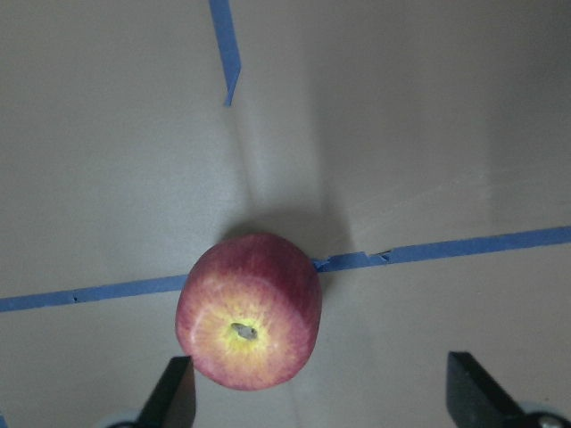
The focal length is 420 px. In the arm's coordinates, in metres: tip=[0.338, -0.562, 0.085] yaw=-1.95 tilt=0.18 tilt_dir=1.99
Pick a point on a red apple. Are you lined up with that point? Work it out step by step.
Red apple: at (249, 312)
Going straight down, the gripper lands at: (323, 305)
Offset right in the image: about -0.033 m
Offset up in the image: about 0.006 m
Image right, in the arm's axes = (cos(yaw), sin(yaw)) = (cos(-1.95), sin(-1.95)) = (-0.370, -0.929)
Image up, in the arm's axes = (-sin(yaw), cos(yaw)) = (0.929, -0.370)
Move = offset right * image right + offset up * image up = -0.033 * (-0.370, -0.929) + 0.006 * (0.929, -0.370) = (0.018, 0.028) m
Goal = tip + move = (0.338, -0.562) + (0.018, 0.028) = (0.356, -0.534) m
Distance to move = sqrt(0.018^2 + 0.028^2) = 0.033 m
Lined up (within 0.02 m)? 0.033 >= 0.02, so no
